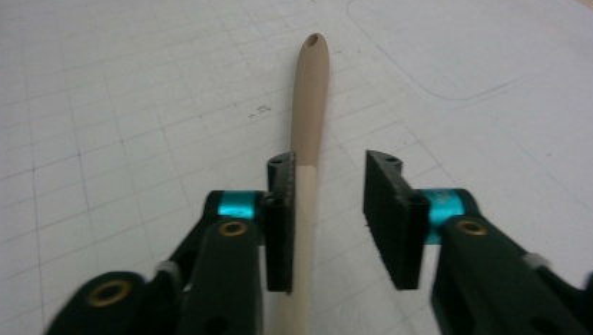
What distance separates the spatula handle located at (308, 103) from the camera? Use a full sentence. In camera coordinates, the spatula handle located at (308, 103) has a depth of 19.3 centimetres.
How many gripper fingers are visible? There are two gripper fingers visible.
What's the camera's distance to the point at (529, 133)? Use a full sentence. In camera coordinates, the point at (529, 133) has a depth of 20.3 centimetres.
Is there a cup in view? No, there is no cup in view.
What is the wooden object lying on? A white surface with grid lines
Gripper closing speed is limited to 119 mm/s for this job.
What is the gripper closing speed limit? The gripper closing speed limit is 119 mm/s.
